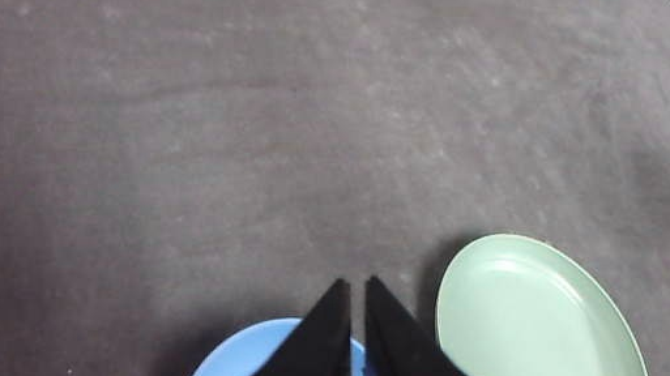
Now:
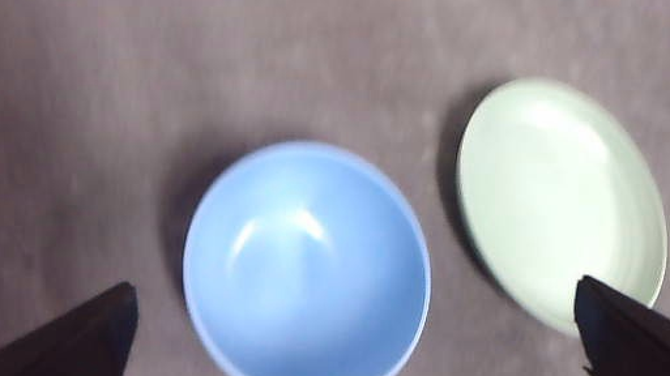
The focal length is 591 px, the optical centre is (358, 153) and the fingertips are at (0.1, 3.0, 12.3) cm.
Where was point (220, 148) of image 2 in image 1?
[208, 323]
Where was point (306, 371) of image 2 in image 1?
out of view
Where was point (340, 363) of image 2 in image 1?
out of view
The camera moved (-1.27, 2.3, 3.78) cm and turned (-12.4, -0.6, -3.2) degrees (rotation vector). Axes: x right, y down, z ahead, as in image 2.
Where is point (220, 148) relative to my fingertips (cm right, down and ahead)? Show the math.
In image 1: (208, 323)
Lens distortion: small
Without the rotation = (208, 323) rotated by (12.4, 0.6, 3.2) degrees = (214, 182)
Disparity in y = 182 − 148 = 34 px
Pixels from centre = 182 − 153 = 29 px
Depth = (focal length × move down − pixels from centre × move ahead) / disparity = (591 × 2.3 − 29 × 3.78) / 34 = (1359.3 − 109.62) / 34 = 1249.68 / 34 = 36.8 cm
Right of the camera = (x − centre x) × depth / focal length = (220 − 358) × 36.8 / 591 = -8.6 cm
Down from the camera = (y − centre y) × depth / focal length = (148 − 153) × 36.8 / 591 = -0.3 cm
From the fingertips = (right, down, depth) − fingertips = (-8.6, -0.3, 36.8) − (0.1, 3.0, 12.3) = (-8.7, -3.3, 24.5) cm
Between the fingers? no
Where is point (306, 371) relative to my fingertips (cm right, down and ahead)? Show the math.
In image 1: out of view, so can't triangulate
Depth ≈ 31.7 cm
Right of the camera = (x − centre x) × depth / focal length = (306 − 358) × 31.7 / 591 = -2.8 cm
Down from the camera = (y − centre y) × depth / focal length = (371 − 153) × 31.7 / 591 = 11.7 cm
From the fingertips = (right, down, depth) − fingertips = (-2.8, 11.7, 31.7) − (0.1, 3.0, 12.3) = (-2.9, 8.7, 19.4) cm
Between the fingers? no
